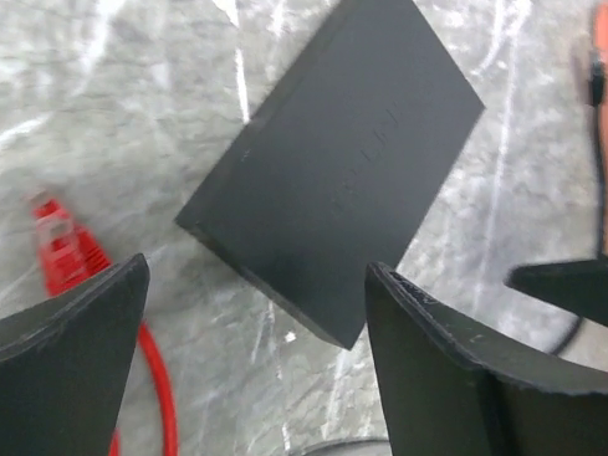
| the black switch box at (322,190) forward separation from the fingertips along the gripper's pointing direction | 64 mm. |
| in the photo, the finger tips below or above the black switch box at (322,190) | Below. |
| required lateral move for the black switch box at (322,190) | Right. |
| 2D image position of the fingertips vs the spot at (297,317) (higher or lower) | Higher. |
